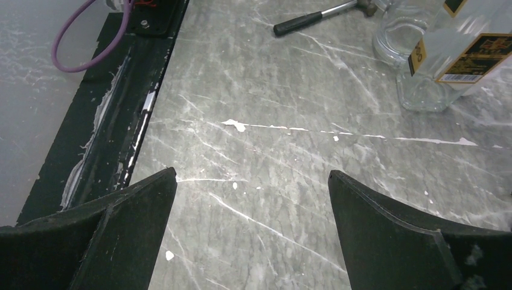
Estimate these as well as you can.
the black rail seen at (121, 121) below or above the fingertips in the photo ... above
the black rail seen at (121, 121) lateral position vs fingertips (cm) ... left by 19.0
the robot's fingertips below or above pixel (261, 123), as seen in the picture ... below
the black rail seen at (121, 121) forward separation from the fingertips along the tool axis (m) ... 0.176
